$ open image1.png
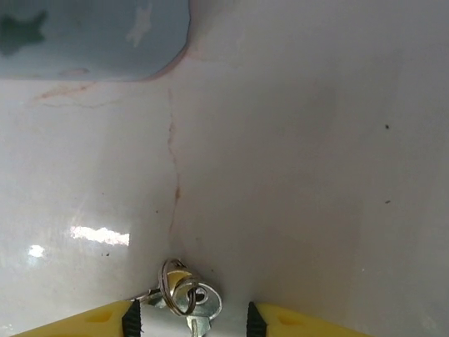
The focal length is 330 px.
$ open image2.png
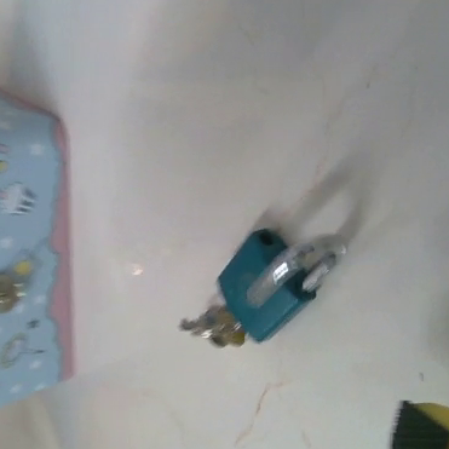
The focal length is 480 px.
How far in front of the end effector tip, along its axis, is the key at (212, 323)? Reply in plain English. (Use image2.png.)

Measured along the approach axis, the fingertips are short of the key at (212, 323) by 7.3cm.

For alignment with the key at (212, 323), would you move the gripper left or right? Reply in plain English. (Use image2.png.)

The key at (212, 323) is positioned to the gripper's right.

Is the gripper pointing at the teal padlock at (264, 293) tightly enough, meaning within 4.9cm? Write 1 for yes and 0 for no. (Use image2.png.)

1

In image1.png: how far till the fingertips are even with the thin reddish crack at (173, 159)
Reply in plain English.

The approach-axis offset between the TCP and the thin reddish crack at (173, 159) is 1.1cm.

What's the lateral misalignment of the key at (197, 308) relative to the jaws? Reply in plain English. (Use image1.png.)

Lining my fingers up with the key at (197, 308) takes a sideways move of 0.1cm right.

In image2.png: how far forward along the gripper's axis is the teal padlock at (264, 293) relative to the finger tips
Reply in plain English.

The approach depth from the fingertips to the teal padlock at (264, 293) is about 4.0cm.

